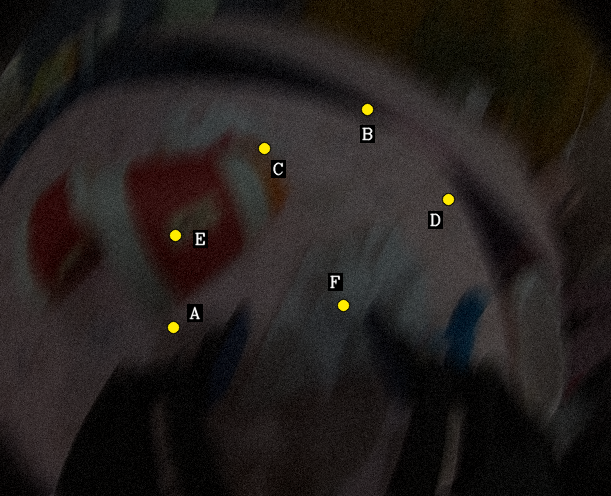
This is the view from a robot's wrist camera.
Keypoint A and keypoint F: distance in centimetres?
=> 10.1 cm
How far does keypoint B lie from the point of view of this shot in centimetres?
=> 34.9 cm
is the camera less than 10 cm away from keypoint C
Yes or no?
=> no
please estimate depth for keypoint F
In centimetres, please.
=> 13.7 cm
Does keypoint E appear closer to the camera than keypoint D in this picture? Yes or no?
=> yes
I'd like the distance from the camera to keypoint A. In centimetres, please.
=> 11.2 cm
